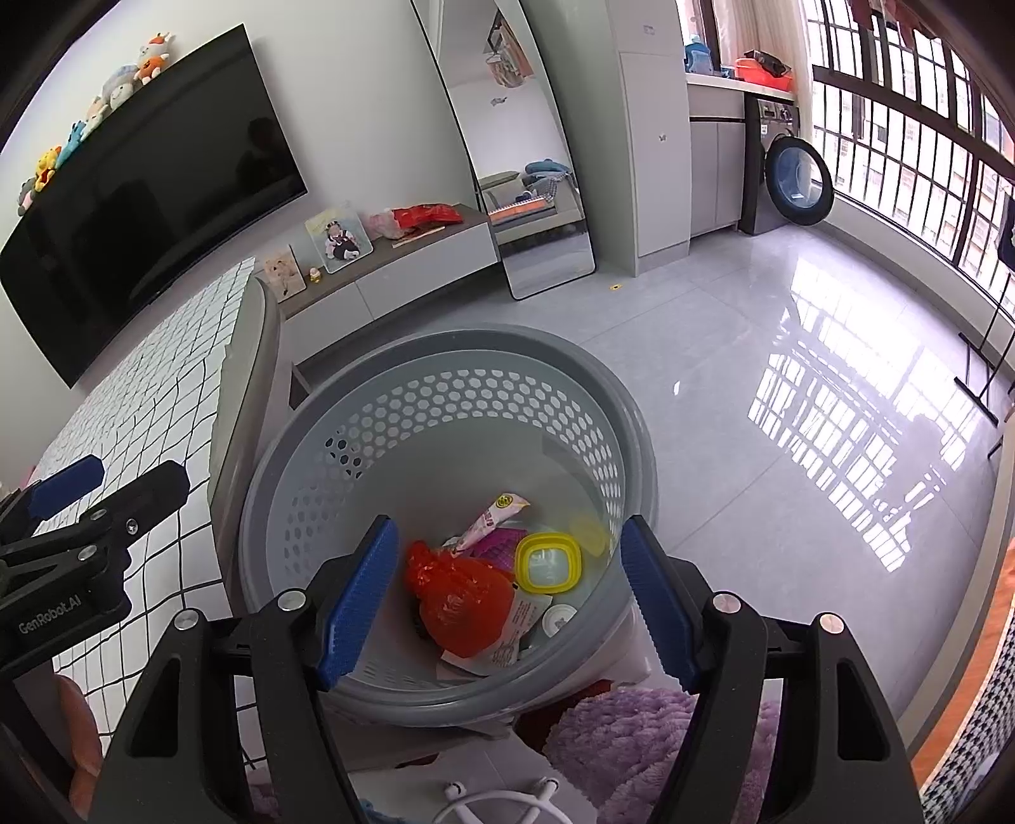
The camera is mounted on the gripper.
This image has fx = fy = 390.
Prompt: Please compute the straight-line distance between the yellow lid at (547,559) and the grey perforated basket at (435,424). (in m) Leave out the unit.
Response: 0.196

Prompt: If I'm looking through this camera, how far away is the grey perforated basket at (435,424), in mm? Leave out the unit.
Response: 347

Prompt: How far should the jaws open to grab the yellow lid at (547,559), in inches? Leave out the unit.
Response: 2.9

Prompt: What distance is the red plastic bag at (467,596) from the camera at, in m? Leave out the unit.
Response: 0.292

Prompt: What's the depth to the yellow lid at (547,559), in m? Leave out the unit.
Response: 0.416

